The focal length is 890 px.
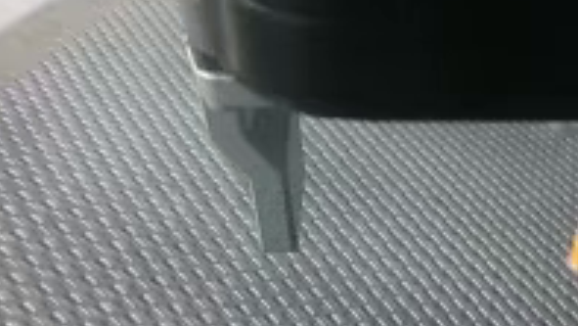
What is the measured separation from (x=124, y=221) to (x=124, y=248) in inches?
1.13

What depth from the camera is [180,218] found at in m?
0.678

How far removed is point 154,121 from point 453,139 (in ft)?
0.937

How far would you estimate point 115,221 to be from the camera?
66.0cm

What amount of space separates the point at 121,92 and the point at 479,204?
1.089ft

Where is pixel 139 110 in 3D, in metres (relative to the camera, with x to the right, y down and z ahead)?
(-0.128, -0.045, 0.795)

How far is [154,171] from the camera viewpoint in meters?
0.722

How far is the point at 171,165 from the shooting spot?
73.3cm

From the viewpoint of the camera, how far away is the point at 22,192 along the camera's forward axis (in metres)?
0.669

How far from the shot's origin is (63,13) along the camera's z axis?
3.016 ft

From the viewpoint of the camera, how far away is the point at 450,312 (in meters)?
0.641

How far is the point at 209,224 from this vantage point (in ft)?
2.224

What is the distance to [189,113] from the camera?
809 millimetres

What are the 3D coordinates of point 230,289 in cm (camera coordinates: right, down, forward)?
(-4.0, 8.7, 62.1)

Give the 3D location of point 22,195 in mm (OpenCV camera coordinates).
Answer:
(-190, 24, 667)

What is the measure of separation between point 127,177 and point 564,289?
355mm
